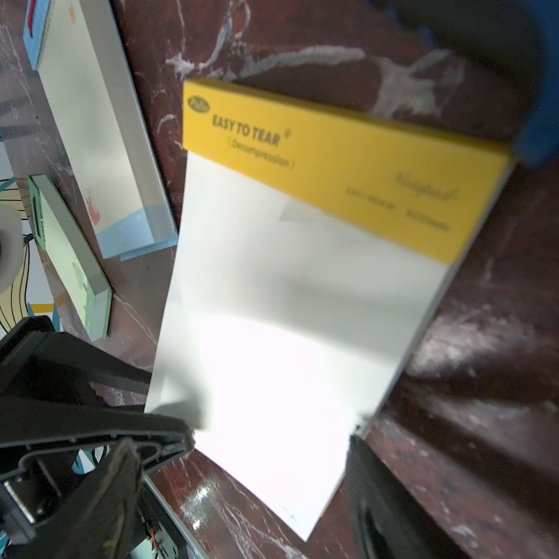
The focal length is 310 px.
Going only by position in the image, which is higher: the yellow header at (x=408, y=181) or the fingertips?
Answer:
the yellow header at (x=408, y=181)
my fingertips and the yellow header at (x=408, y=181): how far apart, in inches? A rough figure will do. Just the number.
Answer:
3
